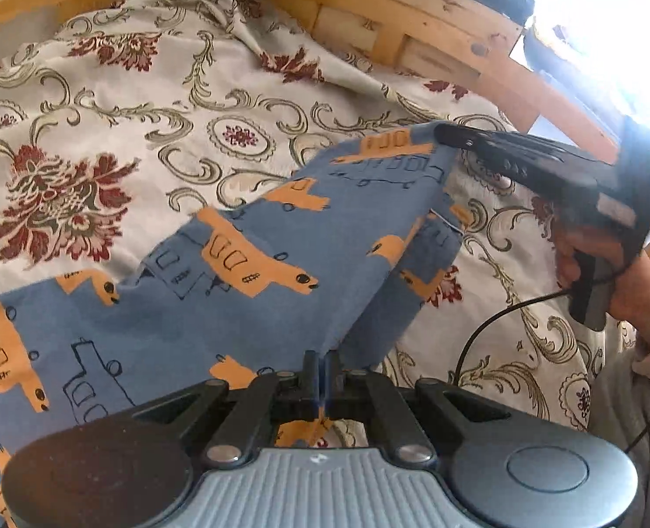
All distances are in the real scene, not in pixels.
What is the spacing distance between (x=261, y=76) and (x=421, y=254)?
12.29 inches

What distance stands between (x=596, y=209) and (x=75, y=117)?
0.490 m

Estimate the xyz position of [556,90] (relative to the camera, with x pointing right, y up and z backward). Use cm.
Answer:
(38.0, 29.2, -37.6)

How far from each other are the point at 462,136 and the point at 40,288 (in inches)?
13.23

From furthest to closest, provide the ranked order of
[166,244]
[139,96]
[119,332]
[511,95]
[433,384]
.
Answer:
1. [511,95]
2. [139,96]
3. [166,244]
4. [119,332]
5. [433,384]

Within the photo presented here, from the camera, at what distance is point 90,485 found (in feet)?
0.126

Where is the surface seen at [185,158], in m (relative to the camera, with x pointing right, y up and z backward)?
(-0.136, 0.106, -0.289)

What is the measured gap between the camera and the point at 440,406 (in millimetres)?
74

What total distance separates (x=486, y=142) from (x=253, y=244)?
0.604 ft

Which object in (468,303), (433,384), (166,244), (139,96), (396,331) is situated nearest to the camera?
(433,384)

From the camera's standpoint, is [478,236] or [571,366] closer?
[571,366]

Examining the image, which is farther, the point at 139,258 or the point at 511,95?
the point at 511,95

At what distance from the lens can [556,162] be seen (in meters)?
0.175

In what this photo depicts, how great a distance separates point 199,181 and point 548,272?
0.400 metres

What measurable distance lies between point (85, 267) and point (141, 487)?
213mm

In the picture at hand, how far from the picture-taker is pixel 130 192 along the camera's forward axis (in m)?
0.248

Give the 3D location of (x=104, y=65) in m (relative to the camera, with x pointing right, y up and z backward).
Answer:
(-0.274, 0.256, -0.281)

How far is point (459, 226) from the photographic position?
341 millimetres

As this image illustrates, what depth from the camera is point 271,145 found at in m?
0.336

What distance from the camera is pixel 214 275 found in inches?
8.03

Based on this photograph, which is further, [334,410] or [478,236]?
[478,236]

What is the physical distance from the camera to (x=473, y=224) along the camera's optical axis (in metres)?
0.349

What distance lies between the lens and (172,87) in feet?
1.141
